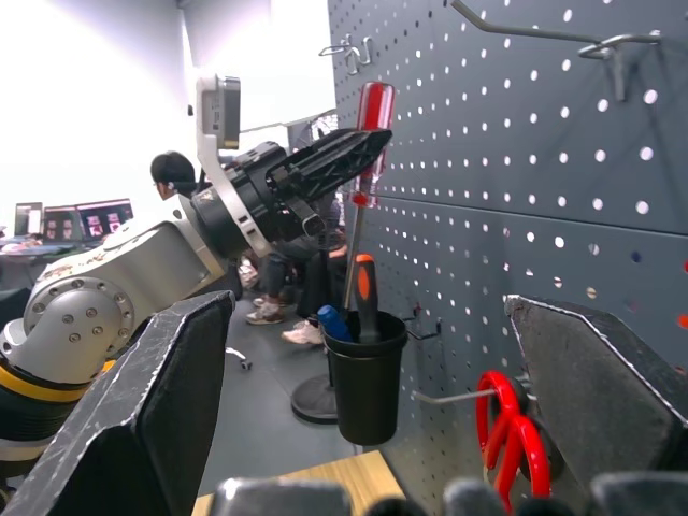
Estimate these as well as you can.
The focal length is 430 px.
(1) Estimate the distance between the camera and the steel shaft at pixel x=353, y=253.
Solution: Around 388 mm.
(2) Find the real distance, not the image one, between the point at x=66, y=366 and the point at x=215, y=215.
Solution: Around 123 mm.
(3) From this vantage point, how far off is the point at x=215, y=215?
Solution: Around 270 mm.
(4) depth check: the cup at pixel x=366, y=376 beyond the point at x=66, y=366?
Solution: Yep.
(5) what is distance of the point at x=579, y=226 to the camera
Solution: Around 237 mm.
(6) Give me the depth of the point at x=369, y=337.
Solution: Around 413 mm.
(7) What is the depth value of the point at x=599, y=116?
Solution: Around 217 mm.
